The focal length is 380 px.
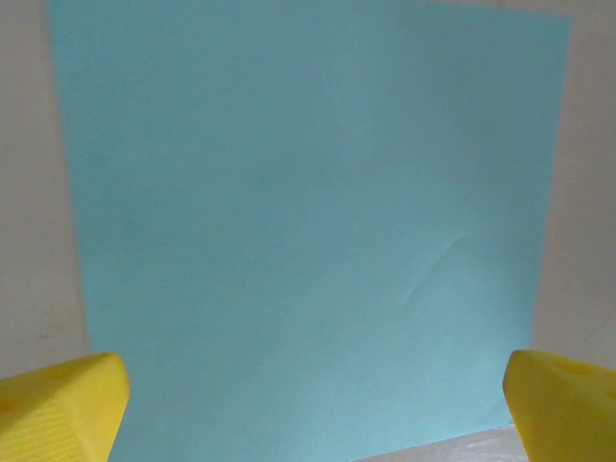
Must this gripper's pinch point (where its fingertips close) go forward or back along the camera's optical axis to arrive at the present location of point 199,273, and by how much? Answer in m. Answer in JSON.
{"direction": "forward", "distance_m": 0.042}

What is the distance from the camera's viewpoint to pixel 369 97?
140 mm

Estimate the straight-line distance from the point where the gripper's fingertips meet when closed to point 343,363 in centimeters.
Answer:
7.1

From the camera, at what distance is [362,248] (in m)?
0.152

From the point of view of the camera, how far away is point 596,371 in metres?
0.077

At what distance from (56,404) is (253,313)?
0.079 m

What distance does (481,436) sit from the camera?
0.190 m

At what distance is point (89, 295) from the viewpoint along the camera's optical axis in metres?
0.127

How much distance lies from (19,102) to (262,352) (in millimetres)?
116

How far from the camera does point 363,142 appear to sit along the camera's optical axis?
0.143 m

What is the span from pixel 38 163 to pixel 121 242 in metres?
0.034

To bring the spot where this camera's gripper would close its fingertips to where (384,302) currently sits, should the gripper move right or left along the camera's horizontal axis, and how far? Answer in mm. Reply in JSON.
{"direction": "right", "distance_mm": 31}

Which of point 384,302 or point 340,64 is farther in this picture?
point 384,302

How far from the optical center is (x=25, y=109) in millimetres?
112

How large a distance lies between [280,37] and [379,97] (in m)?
0.042

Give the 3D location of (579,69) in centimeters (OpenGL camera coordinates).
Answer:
(11.9, 7.0, -16.4)

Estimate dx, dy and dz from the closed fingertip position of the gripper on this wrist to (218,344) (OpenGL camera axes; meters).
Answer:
(-0.036, -0.008, -0.050)

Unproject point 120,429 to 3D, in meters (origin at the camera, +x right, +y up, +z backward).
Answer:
(-0.070, -0.074, -0.140)

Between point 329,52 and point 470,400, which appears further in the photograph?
point 470,400

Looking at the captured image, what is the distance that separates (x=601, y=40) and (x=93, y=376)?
22.4 centimetres

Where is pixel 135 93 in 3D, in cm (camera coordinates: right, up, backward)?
(-5.5, 4.3, -11.9)

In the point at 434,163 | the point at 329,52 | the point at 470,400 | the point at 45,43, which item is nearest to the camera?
the point at 45,43

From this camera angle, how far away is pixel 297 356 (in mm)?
154

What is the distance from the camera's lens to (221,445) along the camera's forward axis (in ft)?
0.500

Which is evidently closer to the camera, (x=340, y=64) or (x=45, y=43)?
(x=45, y=43)

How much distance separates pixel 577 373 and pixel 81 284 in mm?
140

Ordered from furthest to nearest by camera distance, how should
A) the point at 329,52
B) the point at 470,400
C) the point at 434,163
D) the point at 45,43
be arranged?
1. the point at 470,400
2. the point at 434,163
3. the point at 329,52
4. the point at 45,43
